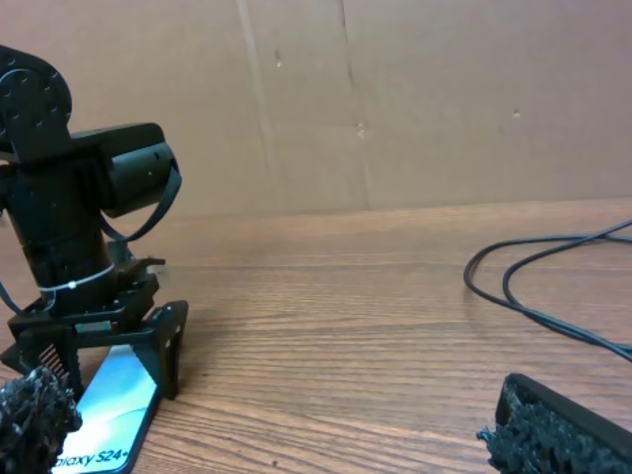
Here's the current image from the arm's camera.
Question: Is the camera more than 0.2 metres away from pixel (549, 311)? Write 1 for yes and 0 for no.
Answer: 1

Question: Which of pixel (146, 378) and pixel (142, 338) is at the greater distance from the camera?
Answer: pixel (146, 378)

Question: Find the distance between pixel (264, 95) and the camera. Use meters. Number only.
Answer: 0.618

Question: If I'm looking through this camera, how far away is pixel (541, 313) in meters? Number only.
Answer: 0.393

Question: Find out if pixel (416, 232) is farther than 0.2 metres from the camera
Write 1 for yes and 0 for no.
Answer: 1

